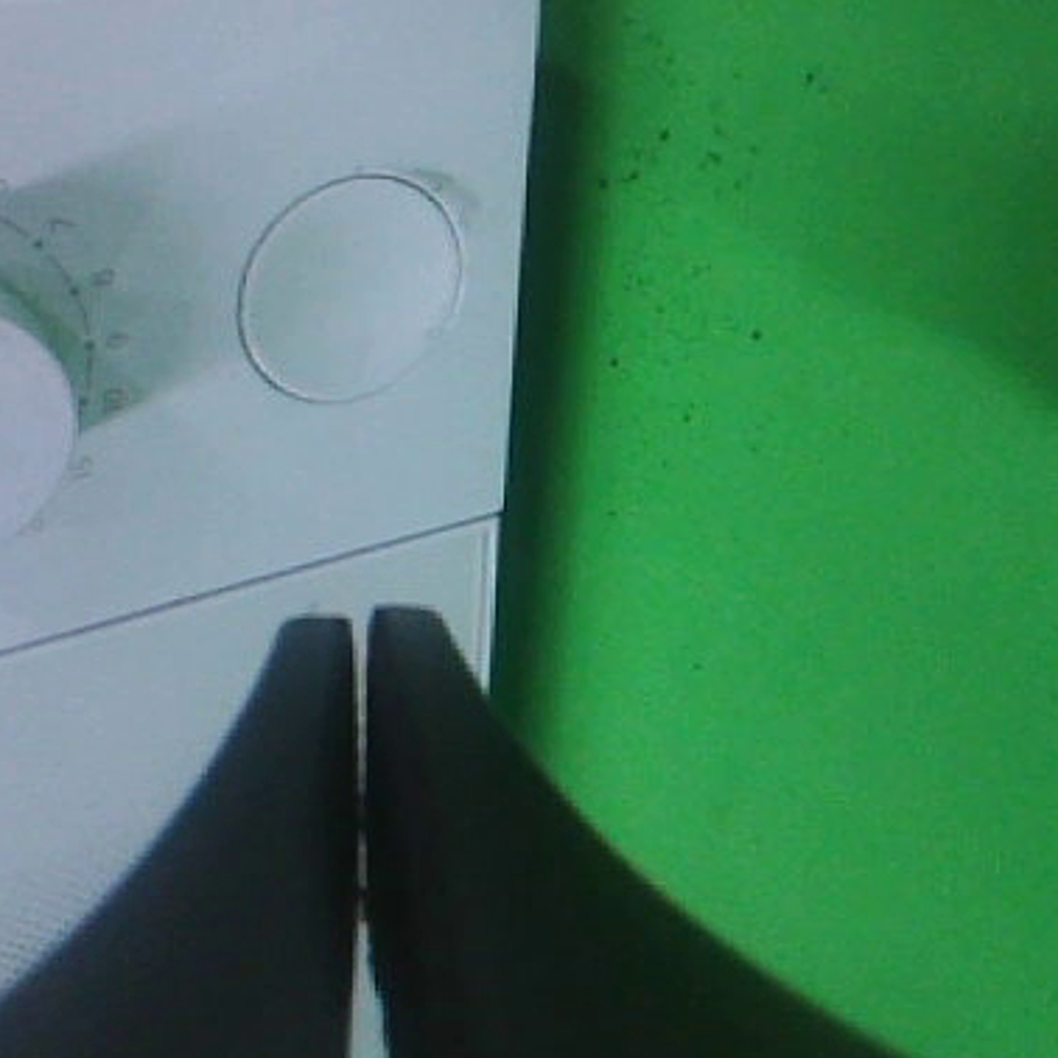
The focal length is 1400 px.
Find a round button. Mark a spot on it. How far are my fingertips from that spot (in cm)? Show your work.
Where the fingertips would meet: at (333, 715), depth ≈ 12.0 cm
Round button: at (351, 286), depth ≈ 19.6 cm
Forward = object depth - fingertip depth = 19.6 - 12.0 = 7.6 cm
Right of the fingertips ≈ 0.3 cm
Down from the fingertips ≈ -4.0 cm
Distance = √(forward² + right² + down²) = √(7.6² + 0.3² + (-4.0)²) = 8.6 cm
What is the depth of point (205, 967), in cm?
6.7
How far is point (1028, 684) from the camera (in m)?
0.15
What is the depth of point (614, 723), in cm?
23.4
